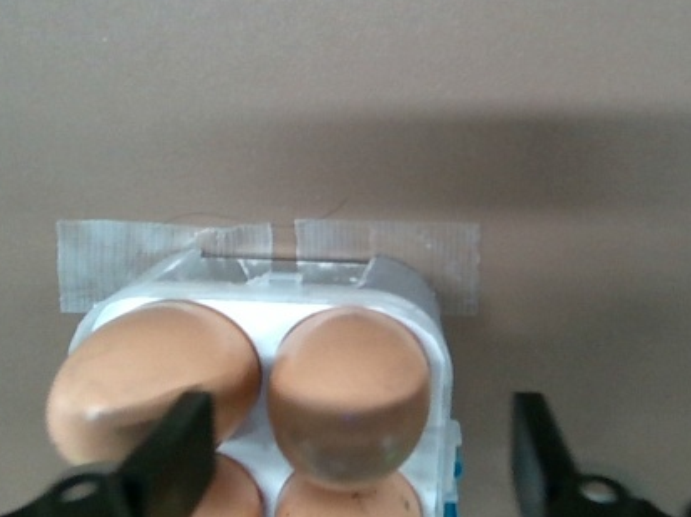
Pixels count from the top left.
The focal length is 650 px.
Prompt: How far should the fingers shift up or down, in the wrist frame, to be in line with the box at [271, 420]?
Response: 0.001 meters down

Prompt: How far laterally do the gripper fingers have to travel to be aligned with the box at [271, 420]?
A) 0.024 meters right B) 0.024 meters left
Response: B

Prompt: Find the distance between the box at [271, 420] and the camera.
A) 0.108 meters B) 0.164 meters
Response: B

